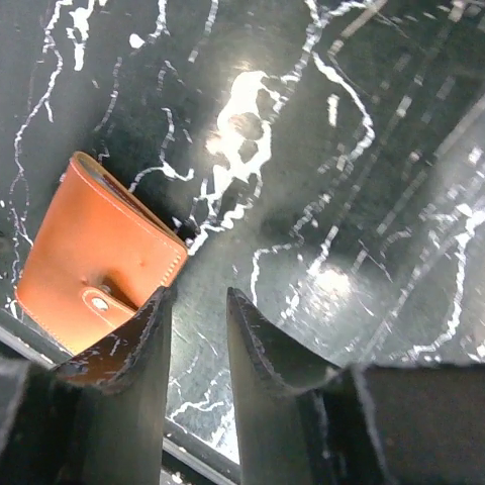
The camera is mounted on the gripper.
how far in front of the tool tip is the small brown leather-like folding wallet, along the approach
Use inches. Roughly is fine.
Around 2 in.
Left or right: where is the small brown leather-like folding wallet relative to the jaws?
Left.
